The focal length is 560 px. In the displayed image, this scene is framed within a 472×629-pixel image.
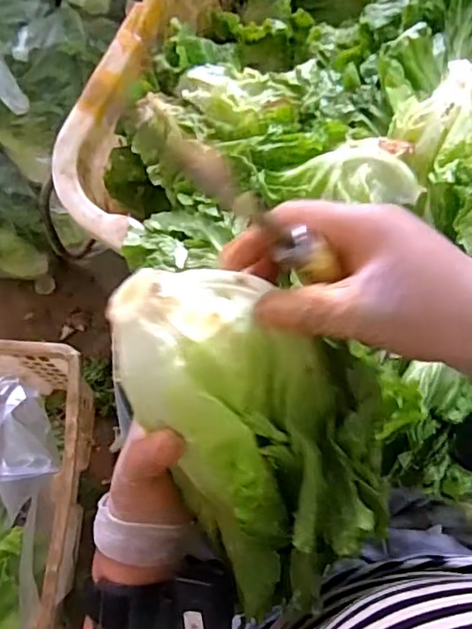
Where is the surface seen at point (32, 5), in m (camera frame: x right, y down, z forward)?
(-0.229, -0.329, 0.709)

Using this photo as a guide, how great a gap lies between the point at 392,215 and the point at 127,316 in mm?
133

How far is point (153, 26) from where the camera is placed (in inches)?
23.33

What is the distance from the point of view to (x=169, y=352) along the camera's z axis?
267mm

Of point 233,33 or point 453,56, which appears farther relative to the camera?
point 233,33

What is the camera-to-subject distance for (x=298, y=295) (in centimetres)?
25.3

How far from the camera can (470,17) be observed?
1.759 feet

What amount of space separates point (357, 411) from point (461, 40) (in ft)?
1.304

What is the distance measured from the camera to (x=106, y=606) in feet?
1.030

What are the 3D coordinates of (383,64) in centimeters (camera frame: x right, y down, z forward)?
(12.7, -20.2, 52.9)

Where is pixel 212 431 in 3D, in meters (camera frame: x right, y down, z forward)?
(-0.012, 0.062, 0.270)

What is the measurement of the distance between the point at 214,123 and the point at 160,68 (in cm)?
7.8

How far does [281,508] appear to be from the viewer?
0.300 meters

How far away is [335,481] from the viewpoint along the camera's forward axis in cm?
28.9

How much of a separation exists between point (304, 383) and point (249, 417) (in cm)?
3.5

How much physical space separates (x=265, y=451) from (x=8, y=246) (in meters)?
0.641

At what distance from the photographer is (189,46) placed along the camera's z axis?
58.4 cm

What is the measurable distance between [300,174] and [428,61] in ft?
0.546

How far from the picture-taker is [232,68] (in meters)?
0.600
